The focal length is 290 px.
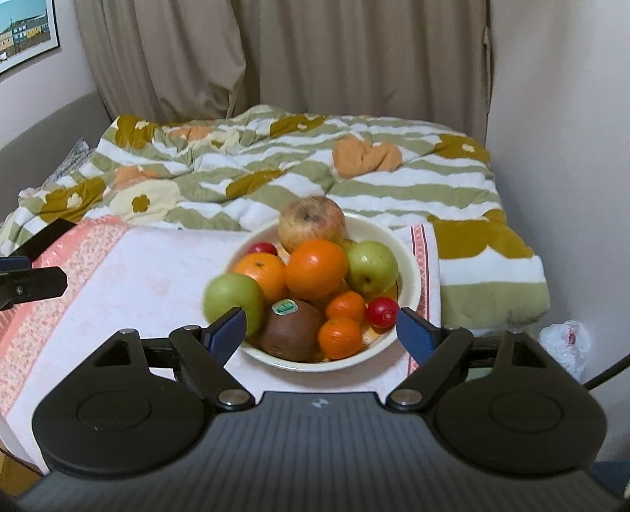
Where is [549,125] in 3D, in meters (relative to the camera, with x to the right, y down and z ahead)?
(0.640, -0.332, 0.579)

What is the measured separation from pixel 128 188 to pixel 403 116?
1.23 m

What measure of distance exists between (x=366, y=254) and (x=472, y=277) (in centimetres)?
25.5

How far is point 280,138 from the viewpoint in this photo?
1073 mm

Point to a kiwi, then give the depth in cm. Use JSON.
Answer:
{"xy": [290, 329], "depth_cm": 22.7}

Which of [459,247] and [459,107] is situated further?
[459,107]

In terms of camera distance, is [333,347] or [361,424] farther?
[333,347]

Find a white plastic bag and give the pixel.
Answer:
(565, 345)

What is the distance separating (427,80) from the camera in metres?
1.15

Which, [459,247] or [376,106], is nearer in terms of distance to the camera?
[459,247]

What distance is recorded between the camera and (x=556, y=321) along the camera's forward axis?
55.2 cm

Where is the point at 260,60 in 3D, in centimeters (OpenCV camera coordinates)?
(-27.9, -87.2, 117.4)

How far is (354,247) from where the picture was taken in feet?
0.92

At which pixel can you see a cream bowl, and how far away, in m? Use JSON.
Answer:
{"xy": [410, 264], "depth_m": 0.284}

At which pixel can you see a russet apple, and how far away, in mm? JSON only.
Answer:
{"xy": [312, 225], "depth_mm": 290}

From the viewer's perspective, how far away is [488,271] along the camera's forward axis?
0.41 metres

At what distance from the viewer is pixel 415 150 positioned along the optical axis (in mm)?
887

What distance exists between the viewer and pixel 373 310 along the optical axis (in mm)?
251

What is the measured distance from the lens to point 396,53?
1.07 m

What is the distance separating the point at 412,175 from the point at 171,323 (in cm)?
72.3

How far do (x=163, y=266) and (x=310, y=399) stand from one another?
364 mm
